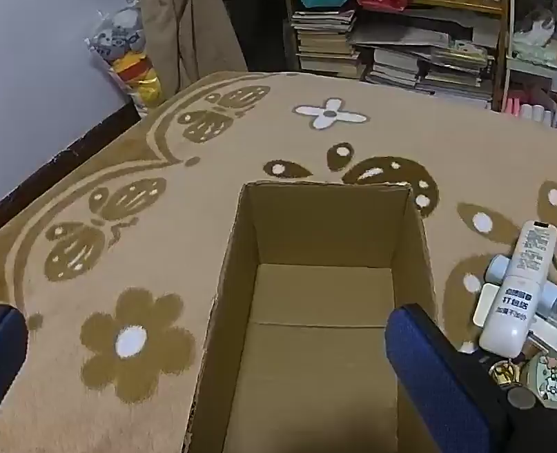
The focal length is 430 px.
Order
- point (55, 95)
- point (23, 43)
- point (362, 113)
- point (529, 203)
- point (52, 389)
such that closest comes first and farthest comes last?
point (52, 389) < point (529, 203) < point (362, 113) < point (23, 43) < point (55, 95)

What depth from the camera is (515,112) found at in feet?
3.78

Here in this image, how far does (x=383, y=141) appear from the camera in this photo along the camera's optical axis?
21.83 inches

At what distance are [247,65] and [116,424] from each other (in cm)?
130.2

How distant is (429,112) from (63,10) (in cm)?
113.7

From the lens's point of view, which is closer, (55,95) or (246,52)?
(55,95)

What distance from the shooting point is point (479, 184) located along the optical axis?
0.48 metres

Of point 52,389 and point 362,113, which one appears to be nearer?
point 52,389

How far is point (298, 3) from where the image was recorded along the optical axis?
46.65 inches

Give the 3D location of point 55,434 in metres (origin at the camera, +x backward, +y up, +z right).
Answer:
(-0.302, -0.187, -0.183)

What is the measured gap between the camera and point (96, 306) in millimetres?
404

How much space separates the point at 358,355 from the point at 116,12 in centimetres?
137.4

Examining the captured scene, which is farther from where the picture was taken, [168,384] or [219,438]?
[168,384]

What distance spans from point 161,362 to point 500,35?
1.18 meters

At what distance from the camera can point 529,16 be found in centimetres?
99.2

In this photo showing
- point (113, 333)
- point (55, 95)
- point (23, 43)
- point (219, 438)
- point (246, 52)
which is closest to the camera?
point (219, 438)

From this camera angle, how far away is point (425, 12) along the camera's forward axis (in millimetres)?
1092

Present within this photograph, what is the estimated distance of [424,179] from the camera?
49.5cm

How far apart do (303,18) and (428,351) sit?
128.2cm

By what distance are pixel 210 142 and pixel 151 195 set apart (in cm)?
12.6

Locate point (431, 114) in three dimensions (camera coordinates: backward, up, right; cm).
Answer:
(-59.9, 16.1, 23.4)

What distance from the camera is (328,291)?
1.313 feet

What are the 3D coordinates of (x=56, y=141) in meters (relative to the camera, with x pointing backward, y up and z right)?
(-1.239, 0.273, -0.723)
